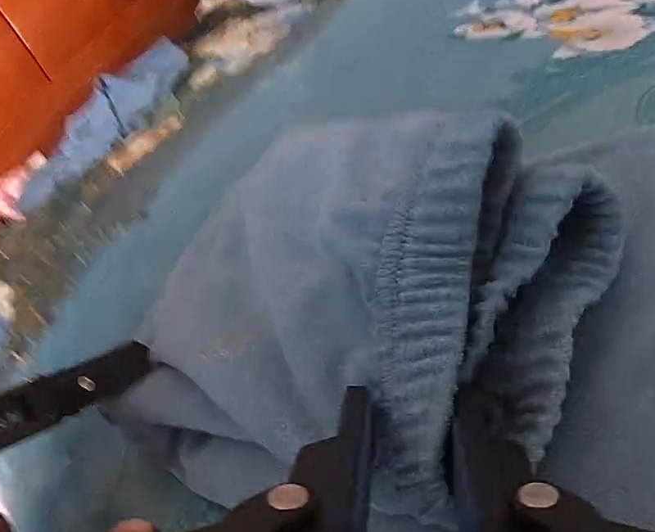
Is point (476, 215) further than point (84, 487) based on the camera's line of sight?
No

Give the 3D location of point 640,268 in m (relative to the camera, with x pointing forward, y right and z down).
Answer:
(0.142, 0.102, 0.000)

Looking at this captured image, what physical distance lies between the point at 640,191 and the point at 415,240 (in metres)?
0.106

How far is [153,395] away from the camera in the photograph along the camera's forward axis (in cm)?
19.9

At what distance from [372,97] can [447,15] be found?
0.471ft

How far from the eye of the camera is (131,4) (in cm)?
86.1

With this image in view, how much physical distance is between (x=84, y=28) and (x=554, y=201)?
97.6cm

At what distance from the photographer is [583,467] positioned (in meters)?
0.117

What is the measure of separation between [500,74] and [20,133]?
824 mm

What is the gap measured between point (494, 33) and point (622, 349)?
325 millimetres

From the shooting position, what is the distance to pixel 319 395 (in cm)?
13.2

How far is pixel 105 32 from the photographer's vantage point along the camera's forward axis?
838mm

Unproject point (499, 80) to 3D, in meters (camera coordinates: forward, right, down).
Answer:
(0.309, 0.113, -0.127)

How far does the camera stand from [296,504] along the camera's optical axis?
78 millimetres

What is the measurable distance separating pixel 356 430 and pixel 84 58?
3.171 feet

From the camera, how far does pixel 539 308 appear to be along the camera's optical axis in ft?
0.409

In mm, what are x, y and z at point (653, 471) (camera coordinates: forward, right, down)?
(106, 86, 56)

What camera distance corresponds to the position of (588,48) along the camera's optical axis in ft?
0.916

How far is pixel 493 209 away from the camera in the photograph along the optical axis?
121 mm

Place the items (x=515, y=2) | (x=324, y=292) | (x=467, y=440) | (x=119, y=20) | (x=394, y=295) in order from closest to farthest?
(x=467, y=440) → (x=394, y=295) → (x=324, y=292) → (x=515, y=2) → (x=119, y=20)

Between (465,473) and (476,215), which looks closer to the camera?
(465,473)

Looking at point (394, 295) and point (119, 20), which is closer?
point (394, 295)

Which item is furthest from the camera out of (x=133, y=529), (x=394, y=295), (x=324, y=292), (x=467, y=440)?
(x=324, y=292)
